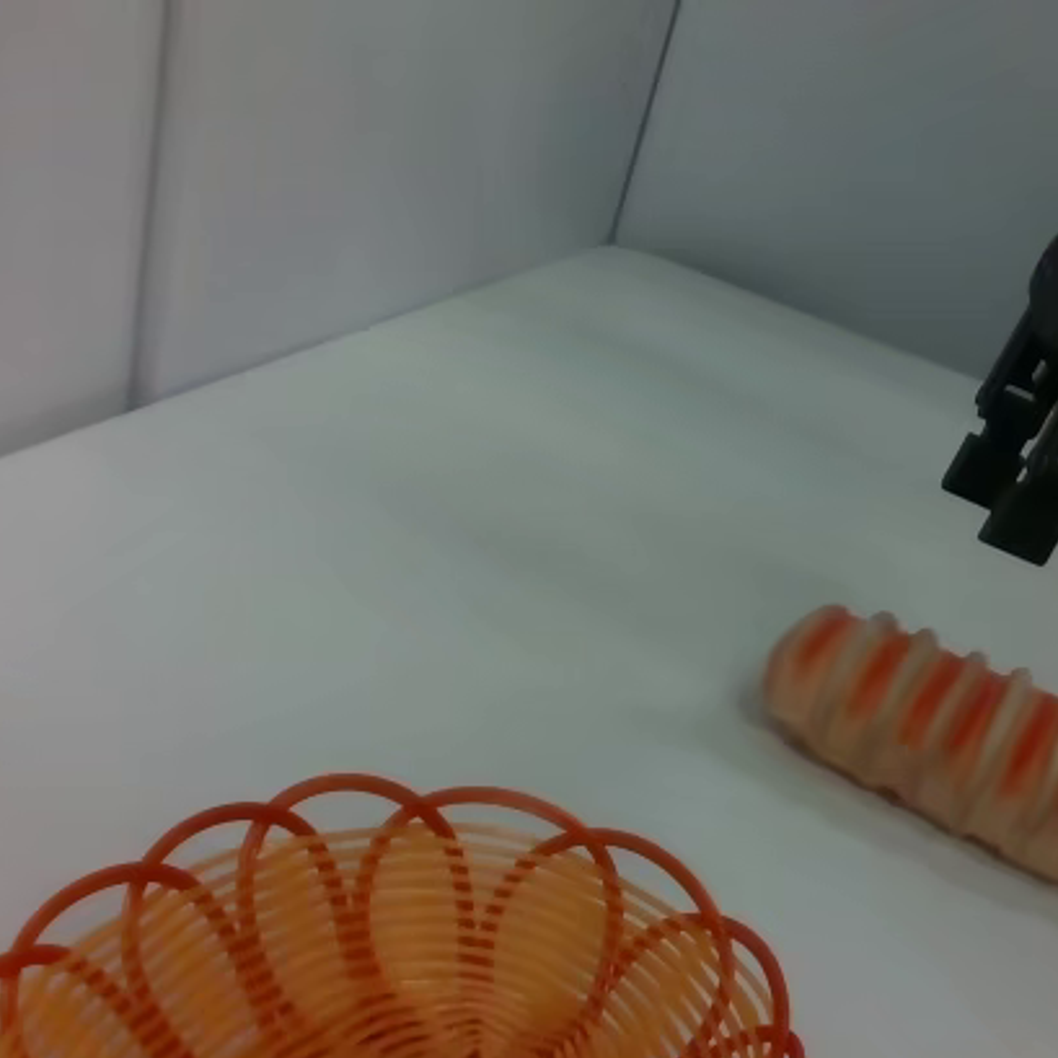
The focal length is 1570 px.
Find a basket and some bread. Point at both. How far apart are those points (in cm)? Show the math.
Basket: at (428, 1023), depth ≈ 33.5 cm
Bread: at (1048, 782), depth ≈ 42.8 cm
Difference across the image ≈ 16.8 cm
Depth difference = 42.8 - 33.5 = 9.3 cm
Straight-line distance = sqrt(difference across the image^2 + depth difference^2) = sqrt(16.8^2 + 9.3^2) = 19.2 cm
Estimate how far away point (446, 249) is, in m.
0.72
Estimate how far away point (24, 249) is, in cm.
48.7
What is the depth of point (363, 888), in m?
0.34
